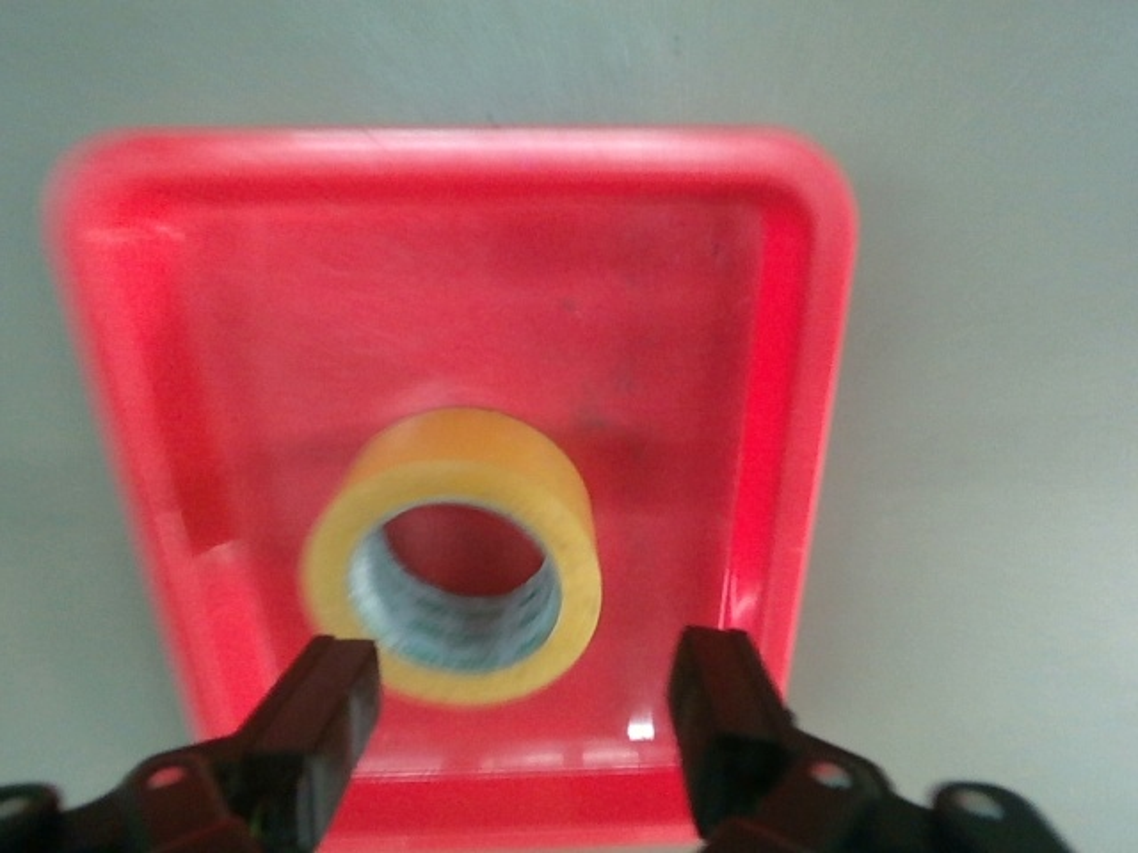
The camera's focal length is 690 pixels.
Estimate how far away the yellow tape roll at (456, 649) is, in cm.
26.1
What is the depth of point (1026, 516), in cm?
31.2
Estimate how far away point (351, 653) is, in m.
0.14
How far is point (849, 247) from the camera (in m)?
0.23
